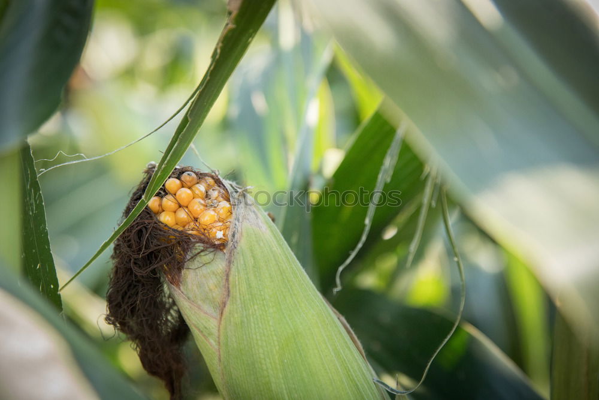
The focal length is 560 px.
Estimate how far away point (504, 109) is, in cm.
19.7
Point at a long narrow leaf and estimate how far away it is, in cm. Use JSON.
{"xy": [36, 233], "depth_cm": 30.1}
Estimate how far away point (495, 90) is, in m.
0.197
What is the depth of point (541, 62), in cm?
20.0
